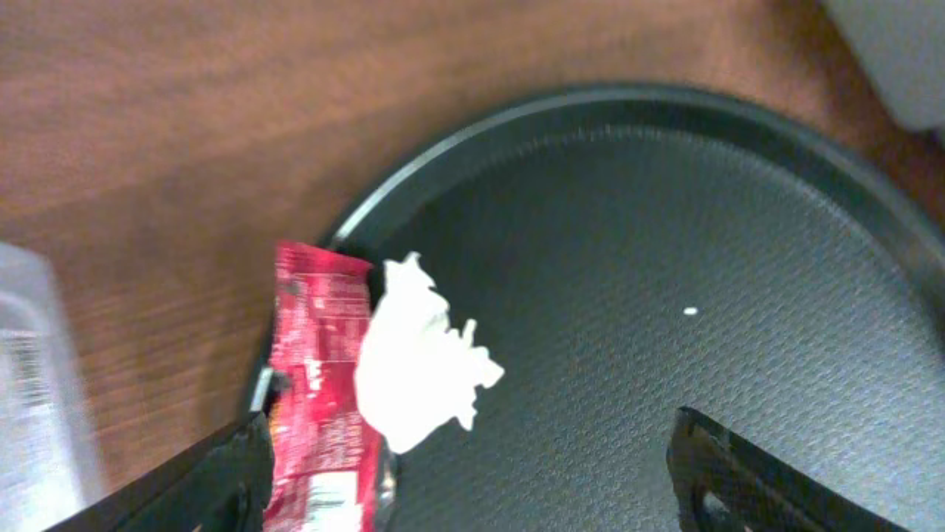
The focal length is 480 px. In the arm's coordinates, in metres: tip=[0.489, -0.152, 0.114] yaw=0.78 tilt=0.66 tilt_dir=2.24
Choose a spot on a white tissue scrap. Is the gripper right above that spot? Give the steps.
White tissue scrap: at (421, 371)
Going straight down, the gripper lands at: (449, 400)
Offset right in the image ≈ -0.011 m
Offset up in the image ≈ 0.011 m
Image right, in the arm's axes = (cos(yaw), sin(yaw)) = (cos(0.78), sin(0.78)) = (0.711, 0.703)
Image up, in the arm's axes = (-sin(yaw), cos(yaw)) = (-0.703, 0.711)
Move = offset right × image right + offset up × image up = -0.011 × (0.711, 0.703) + 0.011 × (-0.703, 0.711) = (-0.016, 0.000) m
Target = tip + move = (0.489, -0.152) + (-0.016, 0.000) = (0.473, -0.152) m
Length of the move = √((-0.016)² + 0.000²) = 0.016 m
Lined up (within 0.02 m)? 0.016 < 0.02, so yes
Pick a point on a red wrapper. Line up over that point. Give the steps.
Red wrapper: at (327, 444)
Going straight down, the gripper lands at: (449, 400)
Offset right in the image ≈ -0.048 m
Offset up in the image ≈ -0.017 m
Image right, in the arm's axes = (cos(yaw), sin(yaw)) = (cos(0.78), sin(0.78)) = (0.711, 0.703)
Image up, in the arm's axes = (-sin(yaw), cos(yaw)) = (-0.703, 0.711)
Move = offset right × image right + offset up × image up = -0.048 × (0.711, 0.703) + (-0.017) × (-0.703, 0.711) = (-0.022, -0.046) m
Target = tip + move = (0.489, -0.152) + (-0.022, -0.046) = (0.467, -0.198) m
Length of the move = √((-0.022)² + (-0.046)²) = 0.051 m
Lined up before the move (within 0.02 m)? 0.051 ≥ 0.02, so no
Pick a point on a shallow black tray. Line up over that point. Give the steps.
Shallow black tray: at (622, 206)
Going straight down, the gripper lands at: (449, 400)
Offset right in the image ≈ 0.084 m
Offset up in the image ≈ 0.092 m
Image right, in the arm's axes = (cos(yaw), sin(yaw)) = (cos(0.78), sin(0.78)) = (0.711, 0.703)
Image up, in the arm's axes = (-sin(yaw), cos(yaw)) = (-0.703, 0.711)
Move = offset right × image right + offset up × image up = 0.084 × (0.711, 0.703) + 0.092 × (-0.703, 0.711) = (-0.005, 0.124) m
Target = tip + move = (0.489, -0.152) + (-0.005, 0.124) = (0.484, -0.028) m
Length of the move = √((-0.005)² + 0.124²) = 0.124 m
Lined up before the move (within 0.02 m)? 0.124 ≥ 0.02, so no
